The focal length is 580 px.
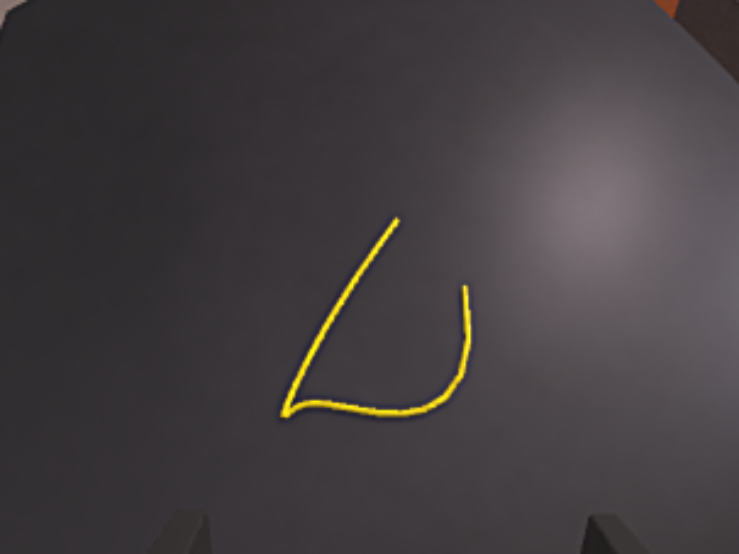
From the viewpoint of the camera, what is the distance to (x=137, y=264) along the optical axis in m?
0.400

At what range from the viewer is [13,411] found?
34.5 centimetres

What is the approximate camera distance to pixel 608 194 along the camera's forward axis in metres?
0.402

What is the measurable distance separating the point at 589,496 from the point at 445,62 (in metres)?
0.378

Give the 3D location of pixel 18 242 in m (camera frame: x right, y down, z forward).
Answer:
(-0.293, -0.044, 0.432)

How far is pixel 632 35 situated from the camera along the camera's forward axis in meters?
0.520

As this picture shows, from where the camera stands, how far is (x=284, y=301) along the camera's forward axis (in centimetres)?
36.9

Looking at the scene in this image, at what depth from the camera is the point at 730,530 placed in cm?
26.6

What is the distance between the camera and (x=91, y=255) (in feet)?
1.349

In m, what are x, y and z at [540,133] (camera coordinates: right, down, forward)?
(0.132, -0.118, 0.440)

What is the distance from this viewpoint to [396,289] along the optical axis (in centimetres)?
36.7

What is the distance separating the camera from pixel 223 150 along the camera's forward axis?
0.456 m

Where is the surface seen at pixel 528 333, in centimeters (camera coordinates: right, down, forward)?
(9.6, 3.2, 34.4)
